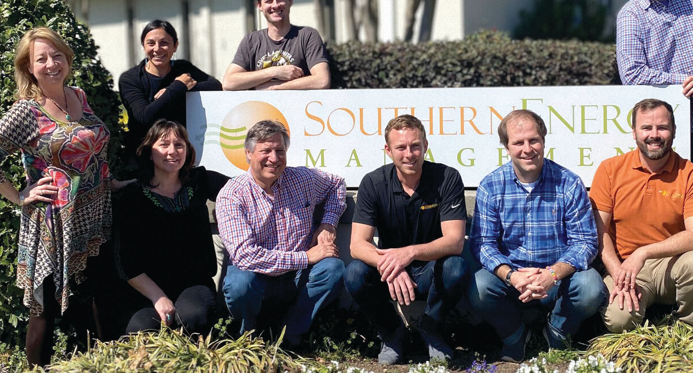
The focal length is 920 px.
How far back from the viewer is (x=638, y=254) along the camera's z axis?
4373 millimetres

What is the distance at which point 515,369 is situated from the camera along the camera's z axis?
174 inches

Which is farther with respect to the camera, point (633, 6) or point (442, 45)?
point (442, 45)

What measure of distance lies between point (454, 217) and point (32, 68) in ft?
6.78

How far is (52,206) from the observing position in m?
4.19

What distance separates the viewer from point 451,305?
462 cm

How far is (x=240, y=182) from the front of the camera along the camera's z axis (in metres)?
4.54

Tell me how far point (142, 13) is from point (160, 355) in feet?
66.4

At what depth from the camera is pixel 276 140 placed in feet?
14.3

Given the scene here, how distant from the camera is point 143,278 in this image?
4486 millimetres

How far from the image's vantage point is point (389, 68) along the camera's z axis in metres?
8.47

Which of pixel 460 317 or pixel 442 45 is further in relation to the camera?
pixel 442 45

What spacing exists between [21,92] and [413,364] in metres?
2.25

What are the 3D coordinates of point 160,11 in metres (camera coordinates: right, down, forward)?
(-4.58, -4.31, 22.56)

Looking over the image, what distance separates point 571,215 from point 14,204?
2.67 meters

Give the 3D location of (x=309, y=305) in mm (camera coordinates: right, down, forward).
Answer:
(-177, 577, 4541)

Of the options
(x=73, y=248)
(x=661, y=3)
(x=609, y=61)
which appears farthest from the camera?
(x=609, y=61)

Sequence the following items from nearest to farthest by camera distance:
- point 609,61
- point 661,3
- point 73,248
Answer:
point 73,248, point 661,3, point 609,61

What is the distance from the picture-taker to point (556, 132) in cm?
544

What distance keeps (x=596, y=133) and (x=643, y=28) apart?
67cm

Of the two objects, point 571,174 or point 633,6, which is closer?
point 571,174

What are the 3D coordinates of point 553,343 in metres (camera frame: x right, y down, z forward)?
(1.03, 0.78, 4.58)

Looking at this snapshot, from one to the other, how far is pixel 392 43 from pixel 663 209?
5017 mm
